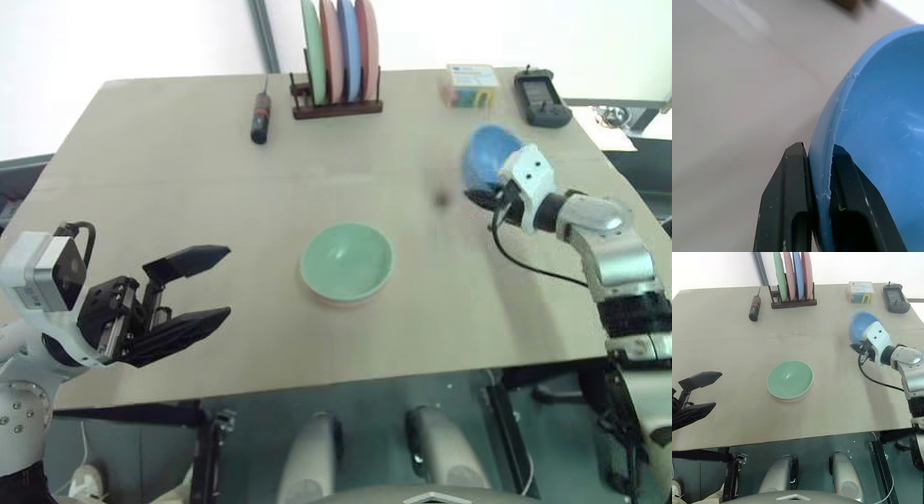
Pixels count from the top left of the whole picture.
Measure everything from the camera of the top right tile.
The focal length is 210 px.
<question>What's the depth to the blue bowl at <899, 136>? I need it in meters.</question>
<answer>Roughly 0.137 meters from the viewpoint.</answer>
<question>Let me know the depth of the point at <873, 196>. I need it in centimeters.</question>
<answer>The point at <873, 196> sits about 6.2 centimeters away.</answer>
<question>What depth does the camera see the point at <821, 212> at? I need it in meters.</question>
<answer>0.061 meters.</answer>
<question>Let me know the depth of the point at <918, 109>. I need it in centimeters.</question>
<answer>I'd estimate 13.8 centimeters.</answer>
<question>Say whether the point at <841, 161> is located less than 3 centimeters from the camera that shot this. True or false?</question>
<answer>false</answer>
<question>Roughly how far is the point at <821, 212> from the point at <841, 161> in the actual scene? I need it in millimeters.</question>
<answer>They're about 18 millimeters apart.</answer>
